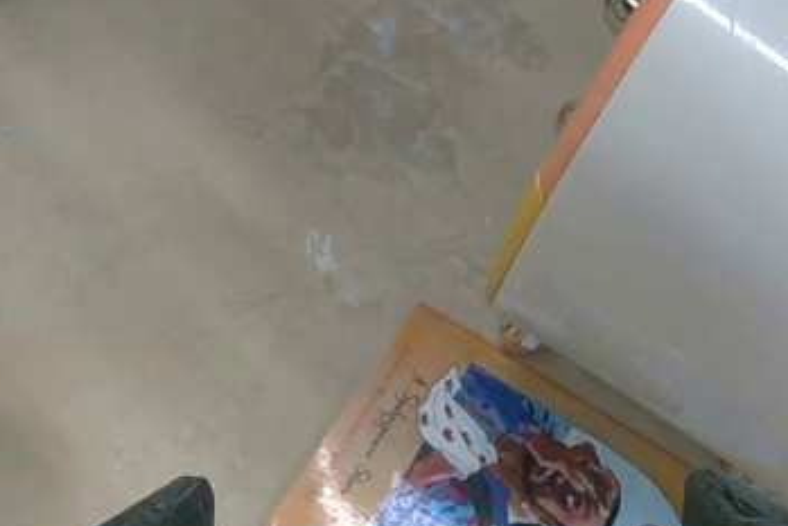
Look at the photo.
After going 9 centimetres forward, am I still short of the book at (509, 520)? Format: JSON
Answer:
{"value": true}
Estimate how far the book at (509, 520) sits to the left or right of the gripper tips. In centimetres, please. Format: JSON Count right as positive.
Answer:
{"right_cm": 2.9}
